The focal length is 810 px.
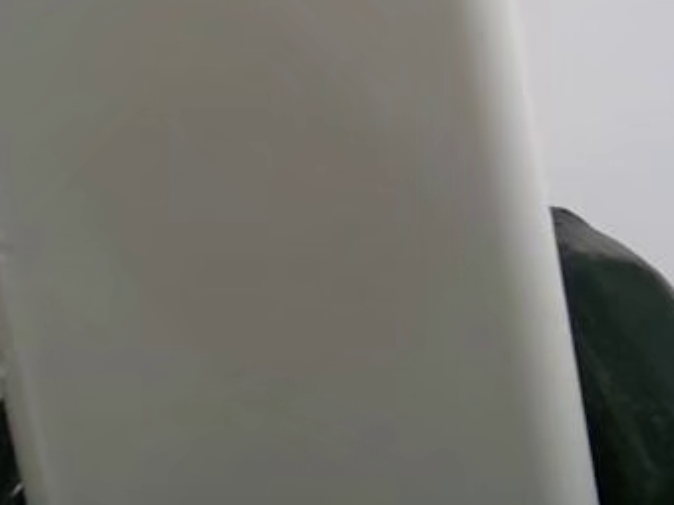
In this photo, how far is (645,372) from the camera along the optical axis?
6.5 cm

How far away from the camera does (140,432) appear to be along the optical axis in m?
0.061

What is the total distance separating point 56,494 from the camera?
0.206ft

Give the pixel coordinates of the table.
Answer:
[231, 171]

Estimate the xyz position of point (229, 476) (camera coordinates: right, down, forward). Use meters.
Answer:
(-0.008, 0.017, 0.061)

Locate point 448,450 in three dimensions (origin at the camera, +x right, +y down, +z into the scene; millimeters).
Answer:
(8, 14, 60)

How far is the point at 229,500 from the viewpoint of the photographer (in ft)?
0.203

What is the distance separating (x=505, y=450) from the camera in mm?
60

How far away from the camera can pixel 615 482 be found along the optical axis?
0.204 ft

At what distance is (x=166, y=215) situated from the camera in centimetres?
5.9

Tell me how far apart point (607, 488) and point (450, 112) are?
0.099 ft

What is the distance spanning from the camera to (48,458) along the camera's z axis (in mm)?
62
